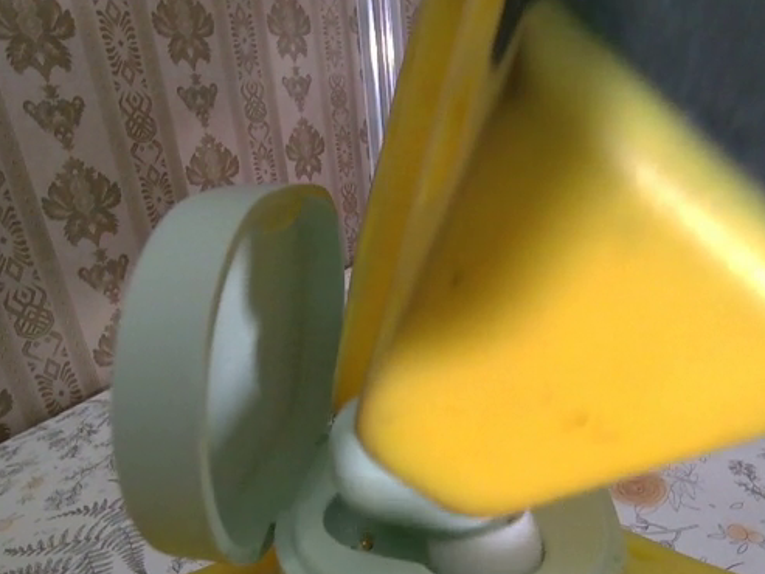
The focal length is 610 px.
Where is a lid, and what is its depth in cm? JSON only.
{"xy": [228, 338], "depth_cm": 6.8}
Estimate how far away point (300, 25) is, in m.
0.683
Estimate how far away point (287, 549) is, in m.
0.062
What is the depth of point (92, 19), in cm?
49.1
